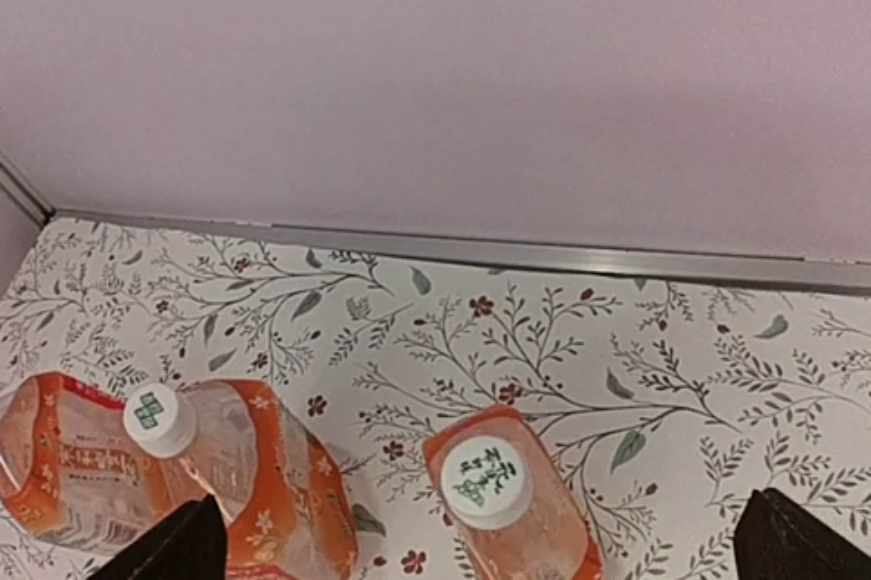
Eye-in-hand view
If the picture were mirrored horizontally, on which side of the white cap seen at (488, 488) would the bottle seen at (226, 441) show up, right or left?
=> right
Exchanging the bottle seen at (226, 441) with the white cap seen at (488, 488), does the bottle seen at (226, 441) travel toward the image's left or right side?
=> right
